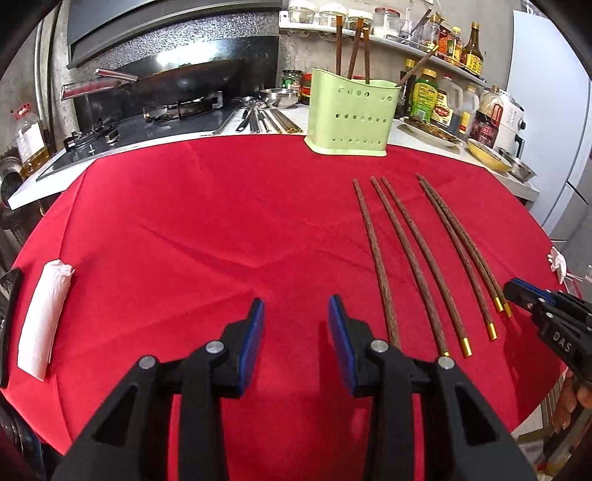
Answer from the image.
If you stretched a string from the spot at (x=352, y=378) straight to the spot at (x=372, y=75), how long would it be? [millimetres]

932

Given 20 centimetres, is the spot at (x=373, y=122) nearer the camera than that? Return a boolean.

False

